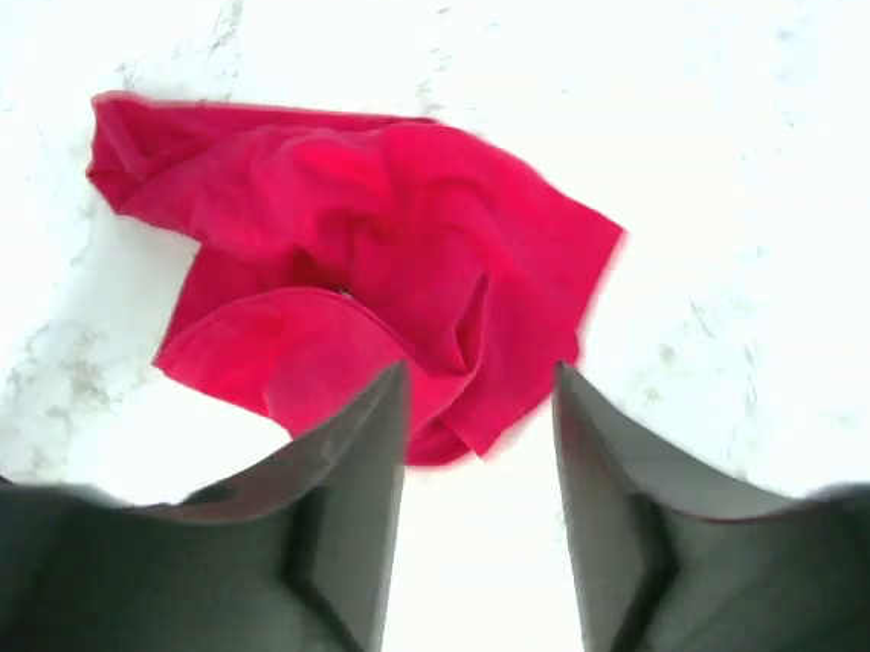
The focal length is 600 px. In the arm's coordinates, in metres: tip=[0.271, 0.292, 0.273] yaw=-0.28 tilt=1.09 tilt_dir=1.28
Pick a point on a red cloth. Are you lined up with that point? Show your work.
Red cloth: at (466, 264)
Going straight down, the gripper lands at: (475, 413)
Gap right in the picture: about -0.005 m
Gap up in the picture: about 0.091 m
Picture right, in the arm's axes = (cos(yaw), sin(yaw)) = (cos(-0.28), sin(-0.28)) = (0.961, -0.276)
Picture up, in the arm's axes = (-sin(yaw), cos(yaw)) = (0.276, 0.961)
Move = gap right * picture right + gap up * picture up = -0.005 * (0.961, -0.276) + 0.091 * (0.276, 0.961) = (0.020, 0.089) m
Target = tip + move = (0.271, 0.292) + (0.020, 0.089) = (0.291, 0.381) m
Distance to move = sqrt(0.020^2 + 0.089^2) = 0.091 m
Lined up (within 0.02 m)? 0.091 >= 0.02, so no
